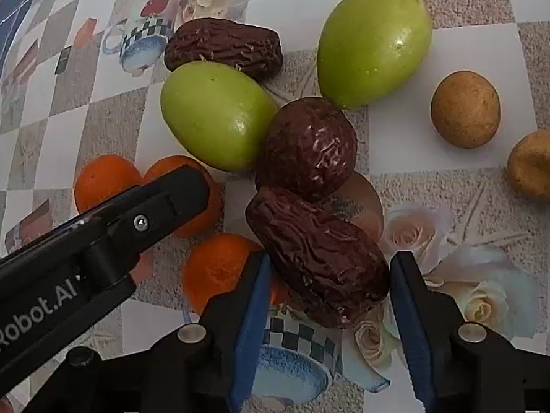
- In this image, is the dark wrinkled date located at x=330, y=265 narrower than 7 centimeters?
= Yep
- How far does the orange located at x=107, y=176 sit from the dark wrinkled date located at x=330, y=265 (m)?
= 0.119
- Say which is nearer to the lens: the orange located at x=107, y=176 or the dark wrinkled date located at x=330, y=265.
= dark wrinkled date
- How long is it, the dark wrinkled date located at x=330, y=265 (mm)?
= 53
